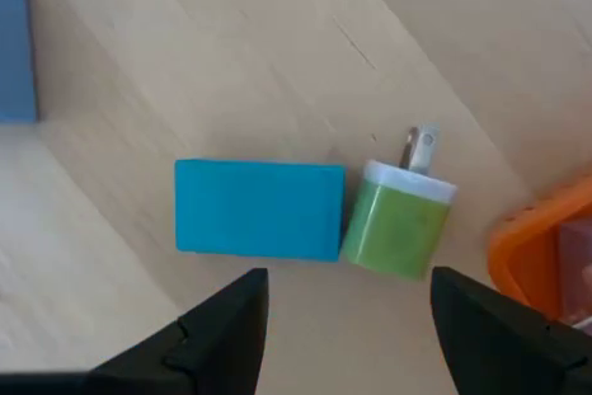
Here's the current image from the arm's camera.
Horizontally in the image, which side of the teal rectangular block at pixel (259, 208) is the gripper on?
right
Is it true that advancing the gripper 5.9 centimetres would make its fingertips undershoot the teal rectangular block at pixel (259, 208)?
no
